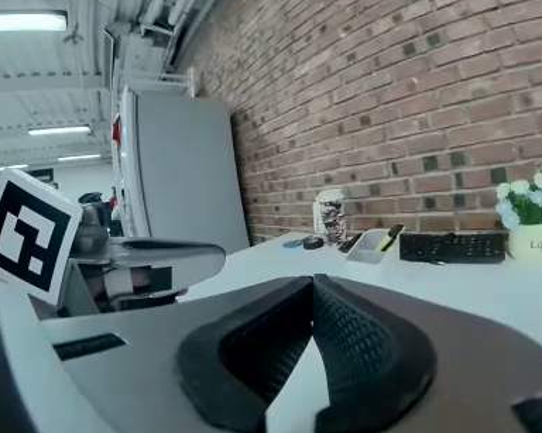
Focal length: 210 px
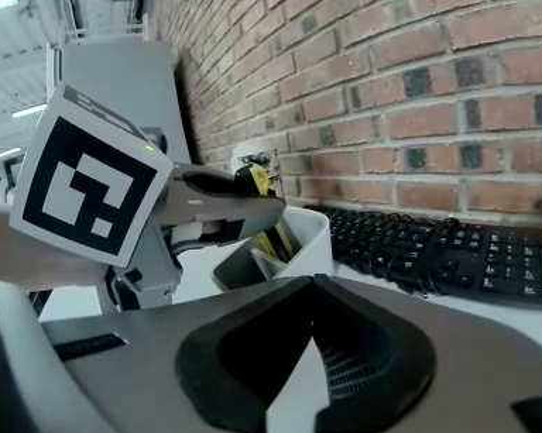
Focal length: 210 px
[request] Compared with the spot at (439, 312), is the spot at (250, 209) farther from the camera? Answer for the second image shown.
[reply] yes
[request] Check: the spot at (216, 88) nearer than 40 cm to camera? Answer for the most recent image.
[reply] no
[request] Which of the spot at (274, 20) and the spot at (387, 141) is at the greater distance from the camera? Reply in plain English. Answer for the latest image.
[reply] It's the spot at (274, 20).
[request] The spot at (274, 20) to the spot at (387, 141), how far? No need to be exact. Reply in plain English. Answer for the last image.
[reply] The distance is about 38 cm.
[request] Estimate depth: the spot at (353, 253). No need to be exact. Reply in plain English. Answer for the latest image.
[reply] It's about 26 cm away.
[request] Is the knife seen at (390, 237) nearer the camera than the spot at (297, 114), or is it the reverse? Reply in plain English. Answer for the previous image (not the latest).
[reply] The knife seen at (390, 237) is the nearer one.
